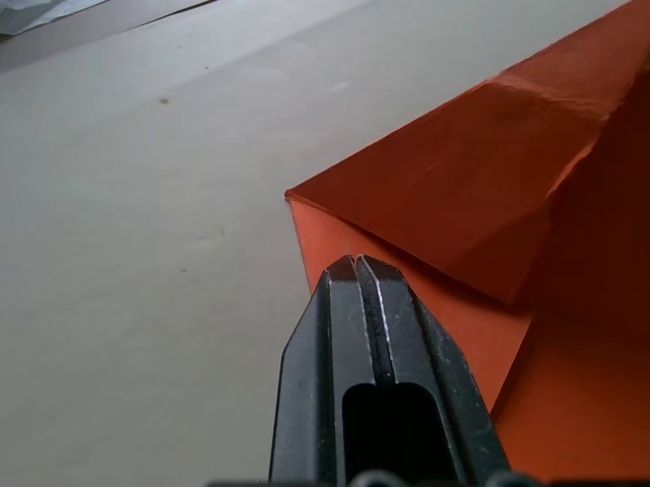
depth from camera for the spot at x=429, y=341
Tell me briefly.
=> Roughly 66 mm from the viewpoint.
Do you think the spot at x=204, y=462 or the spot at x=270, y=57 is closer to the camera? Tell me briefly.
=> Should be the spot at x=204, y=462.
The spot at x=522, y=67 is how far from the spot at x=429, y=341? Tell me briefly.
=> About 114 mm, straight-line.
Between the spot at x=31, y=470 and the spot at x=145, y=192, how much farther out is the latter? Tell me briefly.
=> Estimated 50 mm.
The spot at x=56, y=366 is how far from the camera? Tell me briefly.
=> Depth: 92 mm.
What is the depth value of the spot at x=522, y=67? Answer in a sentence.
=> The spot at x=522, y=67 sits about 134 mm away.
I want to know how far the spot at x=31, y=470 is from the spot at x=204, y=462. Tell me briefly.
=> approx 34 mm
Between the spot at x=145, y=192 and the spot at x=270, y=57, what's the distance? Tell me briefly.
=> Around 94 mm, point to point.
